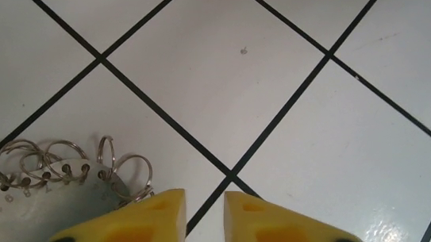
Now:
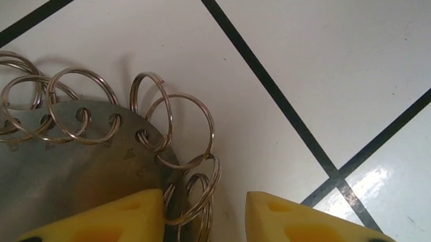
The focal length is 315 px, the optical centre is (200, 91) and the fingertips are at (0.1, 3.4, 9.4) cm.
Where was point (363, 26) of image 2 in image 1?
[230, 81]
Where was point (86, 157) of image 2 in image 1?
[70, 193]
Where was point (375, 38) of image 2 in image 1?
[238, 86]
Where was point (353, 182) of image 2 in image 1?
[243, 175]
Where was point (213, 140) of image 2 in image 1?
[151, 175]
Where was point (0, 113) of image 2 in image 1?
[20, 175]
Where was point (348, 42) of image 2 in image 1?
[221, 92]
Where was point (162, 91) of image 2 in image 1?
[111, 144]
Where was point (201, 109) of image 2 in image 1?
[144, 160]
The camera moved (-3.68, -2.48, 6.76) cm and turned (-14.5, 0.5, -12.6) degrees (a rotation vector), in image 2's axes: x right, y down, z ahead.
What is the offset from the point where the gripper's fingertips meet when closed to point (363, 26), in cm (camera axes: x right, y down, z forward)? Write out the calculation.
Same point in image 1: (230, 81)
Lens distortion: small
Corrected for the turn = (230, 81) rotated by (14.5, -0.5, 12.6) degrees = (239, 6)
Disparity in x = 239 - 363 = -124 px
Pixels from centre = 239 - 200 = 39 px
Depth = (focal length * move right - pixels from centre * move ahead) / disparity = (315 * (-3.68) - 39 * 6.76) / (-124) = (-1159.2 - 263.64) / (-124) = -1422.84 / (-124) = 11.5 cm
Right of the camera = (x - centre x) * depth / focal length = (363 - 200) * 11.5 / 315 = 6.0 cm
Down from the camera = (y - centre y) * depth / focal length = (26 - 91) * 11.5 / 315 = -2.4 cm
From the fingertips = (right, down, depth) - fingertips = (6.0, -2.4, 11.5) - (0.1, 3.4, 9.4) = (5.9, -5.8, 2.1) cm
Between the fingers? no
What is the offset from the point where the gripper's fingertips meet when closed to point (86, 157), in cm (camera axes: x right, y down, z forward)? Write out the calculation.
Same point in image 1: (70, 193)
Lens distortion: small
Corrected for the turn = (70, 193) rotated by (14.5, -0.5, 12.6) degrees = (62, 81)
Disparity in y = 81 - 157 = -76 px
Pixels from centre = 81 - 91 = -10 px
Depth = (focal length * move down - pixels from centre * move ahead) / disparity = (315 * (-2.48) - (-10) * 6.76) / (-76) = (-781.2 - (-67.6)) / (-76) = -713.6 / (-76) = 9.4 cm
Right of the camera = (x - centre x) * depth / focal length = (86 - 200) * 9.4 / 315 = -3.4 cm
Down from the camera = (y - centre y) * depth / focal length = (157 - 91) * 9.4 / 315 = 2.0 cm
From the fingertips = (right, down, depth) - fingertips = (-3.4, 2.0, 9.4) - (0.1, 3.4, 9.4) = (-3.5, -1.4, 0.0) cm
Between the fingers? maybe
